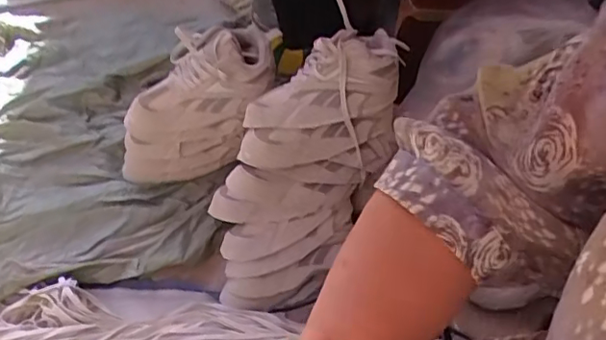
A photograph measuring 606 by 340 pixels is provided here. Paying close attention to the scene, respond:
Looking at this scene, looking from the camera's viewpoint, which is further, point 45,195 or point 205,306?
point 45,195

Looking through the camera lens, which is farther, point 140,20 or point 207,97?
point 140,20

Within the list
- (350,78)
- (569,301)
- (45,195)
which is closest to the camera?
(569,301)

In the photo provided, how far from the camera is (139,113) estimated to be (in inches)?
36.51

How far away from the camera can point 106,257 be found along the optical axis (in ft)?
3.02

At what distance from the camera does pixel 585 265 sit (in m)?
0.22

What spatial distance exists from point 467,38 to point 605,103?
31.62 inches

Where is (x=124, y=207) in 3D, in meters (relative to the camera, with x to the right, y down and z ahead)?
(-0.300, 0.064, 0.971)

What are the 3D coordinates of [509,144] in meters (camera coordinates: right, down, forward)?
(0.095, -0.012, 0.266)

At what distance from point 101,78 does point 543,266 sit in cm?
108.3

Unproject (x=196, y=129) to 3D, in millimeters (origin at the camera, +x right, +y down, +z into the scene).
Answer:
(-176, -68, 957)

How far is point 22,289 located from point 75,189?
7.54 inches

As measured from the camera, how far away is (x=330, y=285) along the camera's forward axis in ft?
0.93

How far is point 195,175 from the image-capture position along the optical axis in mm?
1086

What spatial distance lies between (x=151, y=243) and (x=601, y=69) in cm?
79.5

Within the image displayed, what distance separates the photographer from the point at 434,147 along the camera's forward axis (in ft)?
0.93

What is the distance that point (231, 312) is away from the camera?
32.87 inches

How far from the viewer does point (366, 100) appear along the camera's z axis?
80.3 centimetres

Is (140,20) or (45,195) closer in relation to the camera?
(45,195)

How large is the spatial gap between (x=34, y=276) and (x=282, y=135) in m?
0.46

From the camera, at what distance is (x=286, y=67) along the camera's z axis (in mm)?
1205

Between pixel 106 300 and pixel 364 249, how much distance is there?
0.70 meters

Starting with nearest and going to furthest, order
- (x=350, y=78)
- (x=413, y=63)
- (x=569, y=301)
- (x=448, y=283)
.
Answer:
(x=569, y=301), (x=448, y=283), (x=350, y=78), (x=413, y=63)
